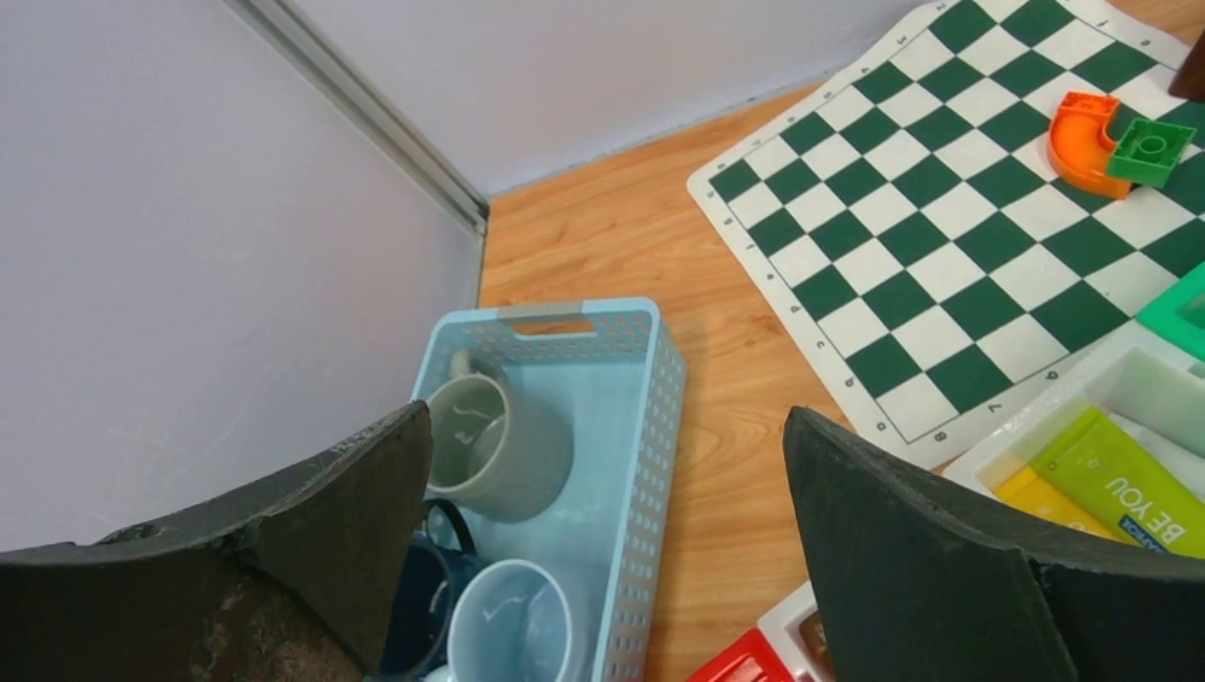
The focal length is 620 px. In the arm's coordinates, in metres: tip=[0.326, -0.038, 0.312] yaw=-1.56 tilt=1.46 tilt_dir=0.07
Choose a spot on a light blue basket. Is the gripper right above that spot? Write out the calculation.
Light blue basket: at (604, 372)
Where the gripper would land: (823, 604)
Offset right in the picture ≈ -0.145 m
Offset up in the picture ≈ 0.191 m
Picture right, in the arm's axes = (cos(yaw), sin(yaw)) = (cos(-1.56), sin(-1.56)) = (0.011, -1.000)
Picture up, in the arm's axes = (-sin(yaw), cos(yaw)) = (1.000, 0.011)
Move = offset right · picture right + offset up · picture up = -0.145 · (0.011, -1.000) + 0.191 · (1.000, 0.011) = (0.189, 0.147) m
New position = tip + move = (0.326, -0.038) + (0.189, 0.147) = (0.515, 0.109) m
Length of the move = √(0.189² + 0.147²) = 0.239 m
Lined up (within 0.02 m)? 0.239 ≥ 0.02, so no
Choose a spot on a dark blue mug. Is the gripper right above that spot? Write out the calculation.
Dark blue mug: at (441, 569)
Where the gripper would land: (823, 604)
Offset right in the picture ≈ -0.252 m
Offset up in the picture ≈ 0.032 m
Picture right, in the arm's axes = (cos(yaw), sin(yaw)) = (cos(-1.56), sin(-1.56)) = (0.011, -1.000)
Picture up, in the arm's axes = (-sin(yaw), cos(yaw)) = (1.000, 0.011)
Move = offset right · picture right + offset up · picture up = -0.252 · (0.011, -1.000) + 0.032 · (1.000, 0.011) = (0.029, 0.252) m
New position = tip + move = (0.326, -0.038) + (0.029, 0.252) = (0.355, 0.214) m
Length of the move = √(0.029² + 0.252²) = 0.254 m
Lined up (within 0.02 m)? 0.254 ≥ 0.02, so no
